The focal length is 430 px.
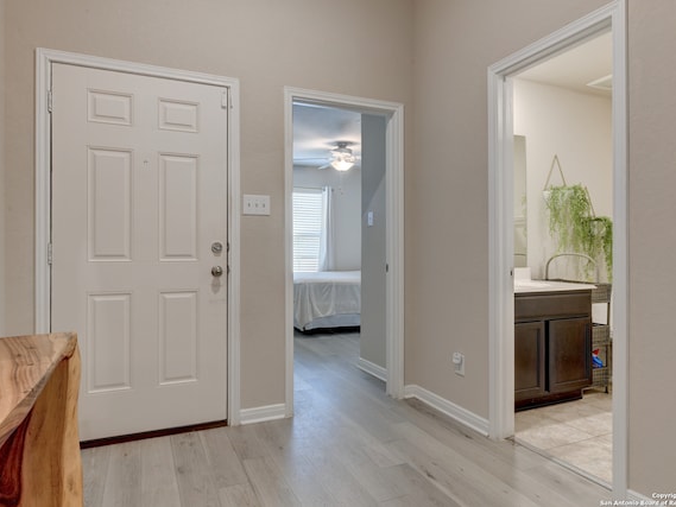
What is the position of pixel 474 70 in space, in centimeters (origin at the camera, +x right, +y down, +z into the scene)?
(78, -105, 249)

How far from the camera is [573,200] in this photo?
3547 millimetres

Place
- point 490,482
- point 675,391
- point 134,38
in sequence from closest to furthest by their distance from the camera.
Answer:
point 675,391 < point 490,482 < point 134,38

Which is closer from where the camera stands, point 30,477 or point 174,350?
point 30,477

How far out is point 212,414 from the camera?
7.99 feet

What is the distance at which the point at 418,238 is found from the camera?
2957mm

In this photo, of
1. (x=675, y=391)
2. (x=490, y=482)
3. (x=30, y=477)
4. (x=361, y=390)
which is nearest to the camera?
(x=30, y=477)

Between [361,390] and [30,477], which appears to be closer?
[30,477]

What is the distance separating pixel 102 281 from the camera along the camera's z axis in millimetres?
2212

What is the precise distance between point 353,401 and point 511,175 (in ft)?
5.63

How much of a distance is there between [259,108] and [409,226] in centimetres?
125

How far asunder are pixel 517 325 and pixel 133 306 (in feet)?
7.27

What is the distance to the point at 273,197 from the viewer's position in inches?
101

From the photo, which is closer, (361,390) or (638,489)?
(638,489)

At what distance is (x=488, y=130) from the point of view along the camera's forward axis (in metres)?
2.38

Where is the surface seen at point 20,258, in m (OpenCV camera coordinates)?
(-1.56, 0.02, 2.06)

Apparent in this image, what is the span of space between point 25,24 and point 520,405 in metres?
3.51

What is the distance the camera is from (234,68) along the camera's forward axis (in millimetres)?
2475

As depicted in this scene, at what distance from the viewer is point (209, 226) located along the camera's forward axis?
7.96 feet

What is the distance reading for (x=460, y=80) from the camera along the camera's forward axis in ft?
8.52

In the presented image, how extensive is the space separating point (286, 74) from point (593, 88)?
2.68m

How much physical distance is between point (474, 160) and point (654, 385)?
4.53 ft

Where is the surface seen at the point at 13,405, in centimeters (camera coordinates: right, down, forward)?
(-47, 22, 61)
